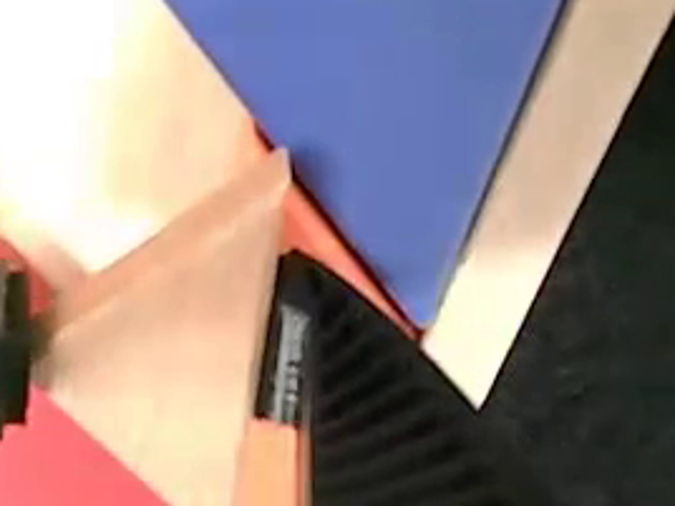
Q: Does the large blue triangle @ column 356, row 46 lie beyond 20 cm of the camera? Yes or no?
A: no
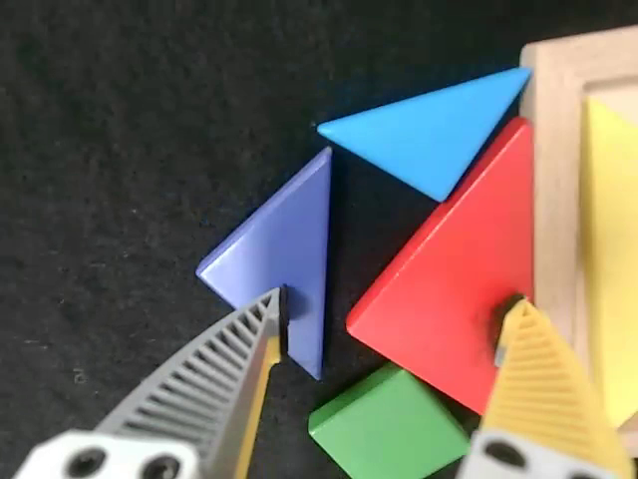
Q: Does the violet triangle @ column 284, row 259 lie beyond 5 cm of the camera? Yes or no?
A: yes
